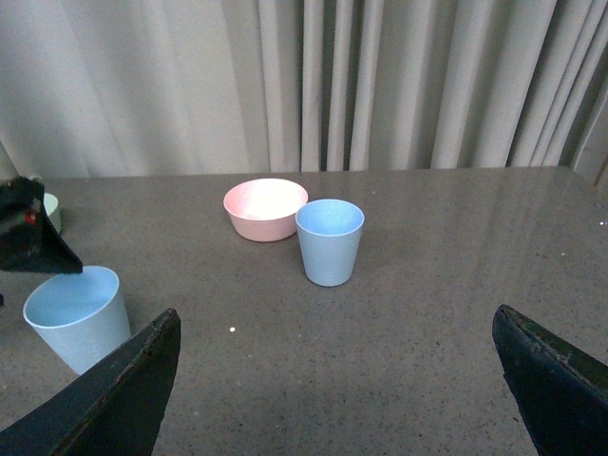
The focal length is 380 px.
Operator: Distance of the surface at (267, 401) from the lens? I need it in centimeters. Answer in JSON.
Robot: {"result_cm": 32.7}
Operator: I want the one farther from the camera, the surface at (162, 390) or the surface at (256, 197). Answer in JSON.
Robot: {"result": "surface at (256, 197)"}
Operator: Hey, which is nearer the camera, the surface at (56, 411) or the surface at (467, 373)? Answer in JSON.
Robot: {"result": "surface at (56, 411)"}
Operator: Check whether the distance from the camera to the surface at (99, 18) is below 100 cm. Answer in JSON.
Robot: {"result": true}
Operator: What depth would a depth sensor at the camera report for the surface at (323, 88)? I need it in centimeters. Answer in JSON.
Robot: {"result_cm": 63.8}
